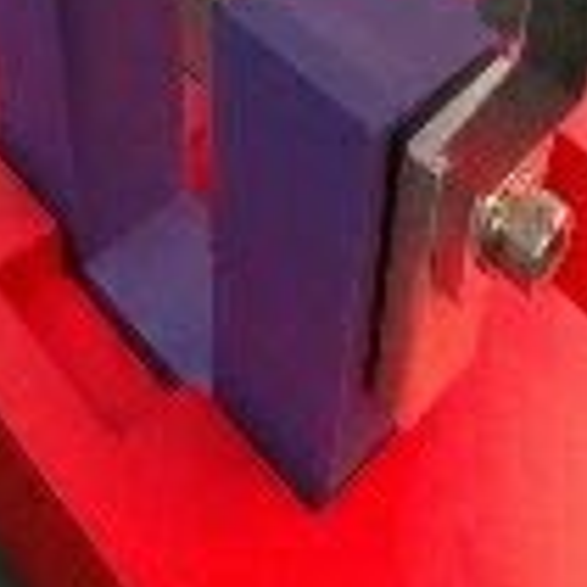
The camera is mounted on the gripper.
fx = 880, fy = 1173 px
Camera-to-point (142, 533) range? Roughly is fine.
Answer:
6 in
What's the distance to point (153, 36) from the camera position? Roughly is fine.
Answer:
7 in
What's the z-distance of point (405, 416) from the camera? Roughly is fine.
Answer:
5 in
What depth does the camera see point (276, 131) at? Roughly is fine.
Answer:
5 in
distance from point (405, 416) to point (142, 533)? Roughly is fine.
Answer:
2 in
